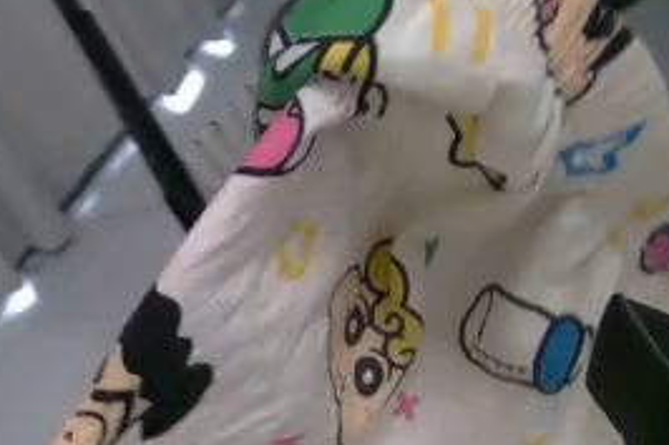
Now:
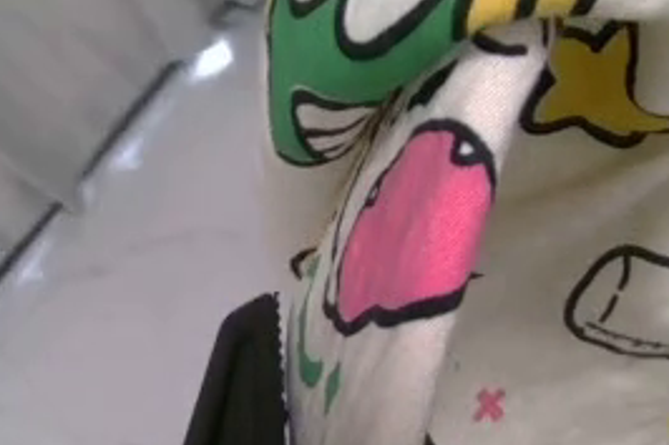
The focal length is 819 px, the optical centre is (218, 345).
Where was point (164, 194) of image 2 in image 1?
out of view
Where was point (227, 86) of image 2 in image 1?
[37, 322]
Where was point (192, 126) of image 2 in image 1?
[5, 362]
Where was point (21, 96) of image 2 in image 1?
out of view
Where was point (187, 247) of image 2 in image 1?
out of view
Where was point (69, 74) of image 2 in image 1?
out of view
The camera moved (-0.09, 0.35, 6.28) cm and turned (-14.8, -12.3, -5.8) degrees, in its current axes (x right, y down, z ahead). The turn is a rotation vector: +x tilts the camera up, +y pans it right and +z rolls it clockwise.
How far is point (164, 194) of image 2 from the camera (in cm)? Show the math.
In image 1: out of view, so can't triangulate
Estimated depth ~ 154.7 cm
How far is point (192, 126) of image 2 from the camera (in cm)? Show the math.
In image 1: (5, 362)
Lens distortion: small
With the camera's turn undone = (5, 362) rotated by (14.8, 12.3, 5.8) degrees = (193, 136)
Disparity in y = 136 - 126 = 10 px
Pixels from centre = 136 - 345 = -209 px
Depth = (focal length * move down - pixels from centre * move ahead) / disparity = (819 * 0.35 - (-209) * 6.28) / 10 = (286.65 - (-1312.52)) / 10 = 1599.17 / 10 = 159.9 cm
